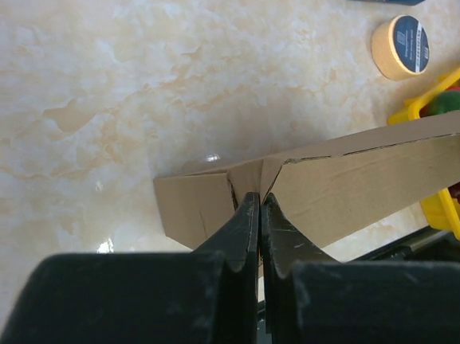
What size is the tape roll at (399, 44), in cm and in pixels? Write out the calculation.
True size ≈ 9.5 cm
Opposite edges: (392, 20), (408, 77)
Size in the image = √((408 − 392)² + (77 − 20)²) = 59 px
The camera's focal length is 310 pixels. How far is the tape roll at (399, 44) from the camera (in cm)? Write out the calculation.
Distance = focal length × true size ÷ size in the image = 310 × 9.5 ÷ 59 = 49.9 cm
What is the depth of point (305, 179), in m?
0.186
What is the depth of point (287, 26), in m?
0.431
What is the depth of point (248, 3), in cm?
40.2
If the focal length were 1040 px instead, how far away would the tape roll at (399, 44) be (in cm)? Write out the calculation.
Distance = focal length × true size ÷ size in the image = 1040 × 9.5 ÷ 59 = 167.5 cm
